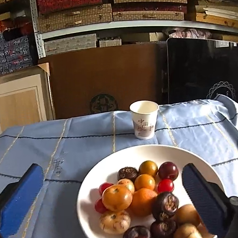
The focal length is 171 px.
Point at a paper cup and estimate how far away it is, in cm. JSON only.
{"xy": [143, 119], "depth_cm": 40.8}
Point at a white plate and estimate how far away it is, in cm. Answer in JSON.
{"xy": [173, 154], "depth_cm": 34.4}
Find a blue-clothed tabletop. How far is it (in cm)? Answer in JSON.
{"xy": [65, 149], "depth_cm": 43.8}
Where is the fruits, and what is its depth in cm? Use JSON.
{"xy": [142, 201], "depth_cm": 23.1}
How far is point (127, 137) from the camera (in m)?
0.459
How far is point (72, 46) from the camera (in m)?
1.154
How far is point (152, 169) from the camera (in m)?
0.302
